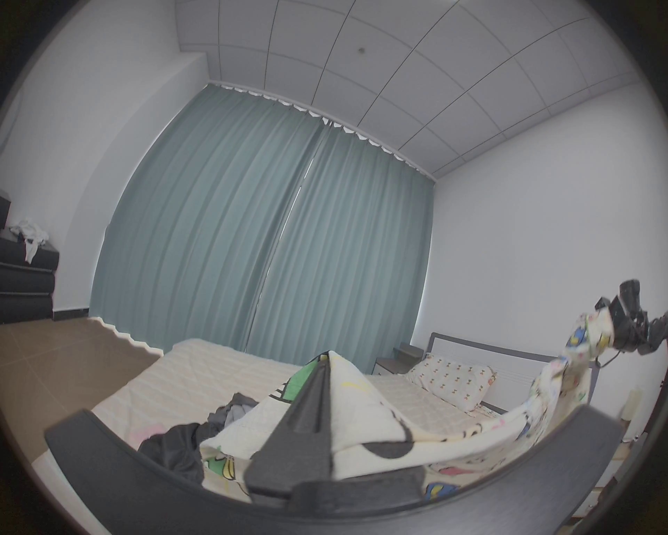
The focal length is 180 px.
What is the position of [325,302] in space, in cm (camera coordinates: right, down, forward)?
(-6.3, 31.1, 156.2)

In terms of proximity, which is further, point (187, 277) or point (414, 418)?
point (187, 277)

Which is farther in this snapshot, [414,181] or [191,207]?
[414,181]

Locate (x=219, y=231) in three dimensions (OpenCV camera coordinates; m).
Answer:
(-0.926, -0.294, 1.316)

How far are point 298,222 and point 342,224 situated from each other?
41.8 centimetres

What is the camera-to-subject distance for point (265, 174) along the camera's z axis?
1.48m

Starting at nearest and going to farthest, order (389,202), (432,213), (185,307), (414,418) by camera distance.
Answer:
(414,418), (185,307), (389,202), (432,213)

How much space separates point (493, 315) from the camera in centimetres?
110.6

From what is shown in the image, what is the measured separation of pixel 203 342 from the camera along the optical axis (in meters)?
0.94

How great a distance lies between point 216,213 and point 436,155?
2.52 m

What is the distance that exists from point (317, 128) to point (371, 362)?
2614mm

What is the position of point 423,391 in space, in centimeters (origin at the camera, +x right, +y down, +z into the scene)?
(67.5, 91.7, 108.2)

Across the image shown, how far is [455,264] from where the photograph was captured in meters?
1.63

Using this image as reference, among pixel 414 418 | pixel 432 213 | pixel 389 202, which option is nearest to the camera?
pixel 414 418

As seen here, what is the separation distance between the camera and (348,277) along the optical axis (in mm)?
1659

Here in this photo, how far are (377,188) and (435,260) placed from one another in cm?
105.7

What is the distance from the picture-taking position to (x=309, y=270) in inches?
60.76

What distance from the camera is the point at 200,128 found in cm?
128.7

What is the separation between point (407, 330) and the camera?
1858 millimetres

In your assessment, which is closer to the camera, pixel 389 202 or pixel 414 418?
pixel 414 418

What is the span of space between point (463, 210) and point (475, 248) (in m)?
0.52

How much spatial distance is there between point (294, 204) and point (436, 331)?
6.011ft

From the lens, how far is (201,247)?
1.26 m
